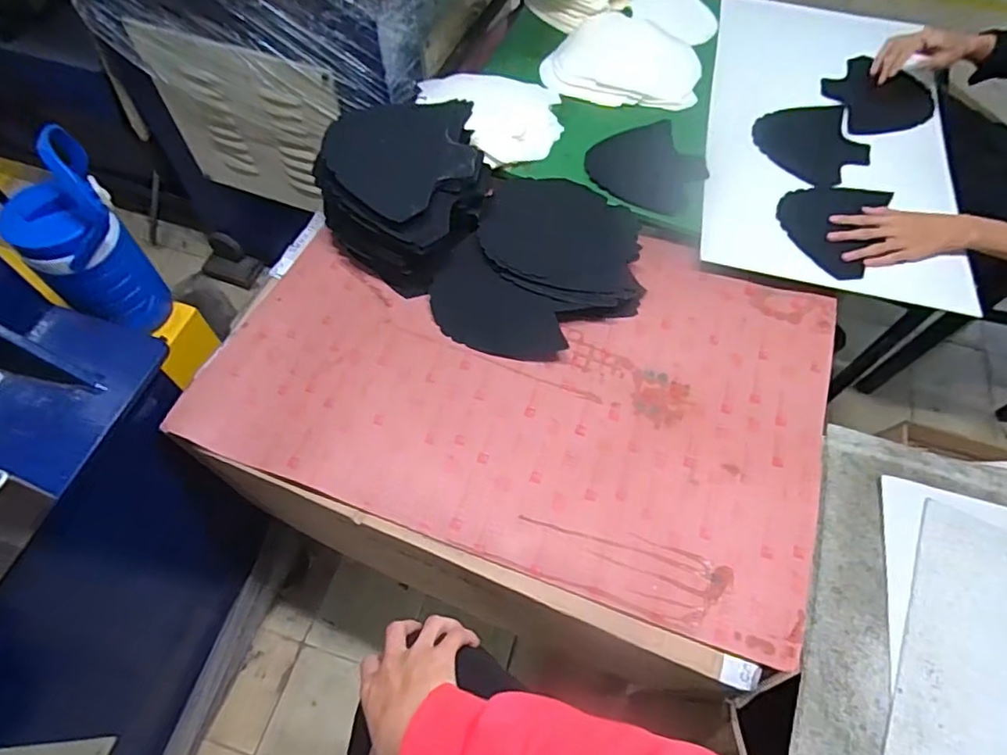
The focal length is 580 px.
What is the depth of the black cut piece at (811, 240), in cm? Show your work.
Endpoints: (777, 202), (890, 202)
Real span ≈ 17.1 cm
Span in pixels = 890 - 777 = 113 px
Distance from the camera = focal length · real span / span in pixels = 580 · 17.1 / 113 = 87.8 cm
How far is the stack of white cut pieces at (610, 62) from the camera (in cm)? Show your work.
Endpoints: (542, 60), (696, 101)
Real span ≈ 28.9 cm
Span in pixels = √((696 - 542)² + (101 - 60)²) = 159 px
Distance from the camera = focal length · real span / span in pixels = 580 · 28.9 / 159 = 105.4 cm
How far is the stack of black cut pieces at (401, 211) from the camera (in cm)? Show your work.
Endpoints: (406, 103), (406, 297)
Real span ≈ 27.2 cm
Span in pixels = 297 - 103 = 194 px
Distance from the camera = focal length · real span / span in pixels = 580 · 27.2 / 194 = 81.3 cm
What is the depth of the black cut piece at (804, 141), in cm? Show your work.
Endpoints: (755, 145), (869, 145)
Real span ≈ 19.2 cm
Span in pixels = 869 - 755 = 114 px
Distance from the camera = focal length · real span / span in pixels = 580 · 19.2 / 114 = 97.7 cm
